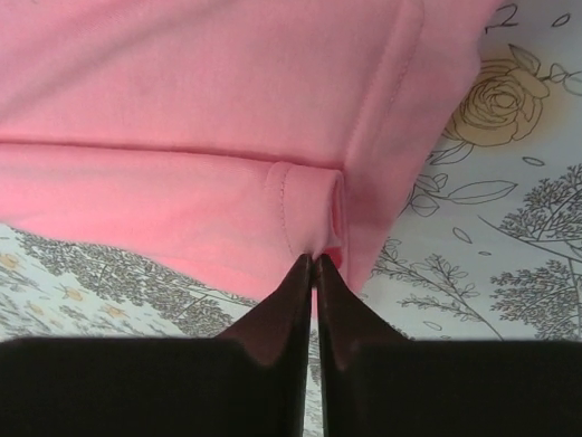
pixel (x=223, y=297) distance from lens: 233 millimeters
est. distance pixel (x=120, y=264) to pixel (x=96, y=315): 88 millimeters
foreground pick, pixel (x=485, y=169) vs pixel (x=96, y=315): pixel (x=485, y=169)
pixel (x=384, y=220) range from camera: 149 millimeters
